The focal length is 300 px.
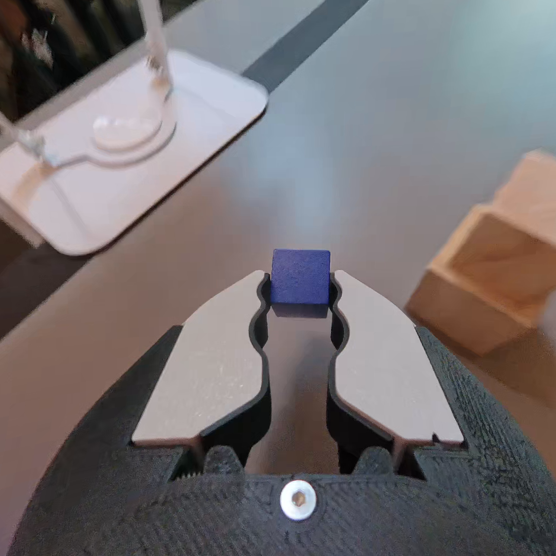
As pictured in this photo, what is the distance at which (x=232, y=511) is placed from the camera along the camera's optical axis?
4.7 cm

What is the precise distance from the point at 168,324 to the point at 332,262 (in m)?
0.118

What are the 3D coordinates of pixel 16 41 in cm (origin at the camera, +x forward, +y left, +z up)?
(134.7, 103.5, 93.6)

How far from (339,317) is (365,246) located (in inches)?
4.97

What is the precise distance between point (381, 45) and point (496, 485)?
1.295 ft

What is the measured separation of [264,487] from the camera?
50mm

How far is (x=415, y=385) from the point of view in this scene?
7.1cm

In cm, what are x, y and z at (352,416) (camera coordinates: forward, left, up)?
(6.5, -1.7, -3.2)

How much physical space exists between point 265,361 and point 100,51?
2085 mm

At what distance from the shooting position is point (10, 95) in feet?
5.604

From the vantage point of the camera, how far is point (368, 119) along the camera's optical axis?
27.1 cm

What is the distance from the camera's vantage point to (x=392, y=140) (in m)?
0.255

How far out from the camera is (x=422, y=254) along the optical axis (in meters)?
0.201

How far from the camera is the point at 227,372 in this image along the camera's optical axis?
0.078 metres

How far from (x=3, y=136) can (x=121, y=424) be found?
0.383m

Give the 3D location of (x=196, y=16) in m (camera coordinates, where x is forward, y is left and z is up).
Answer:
(0.394, 0.095, 0.316)

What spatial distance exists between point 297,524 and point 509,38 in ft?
1.448

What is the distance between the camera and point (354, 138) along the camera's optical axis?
0.262 m
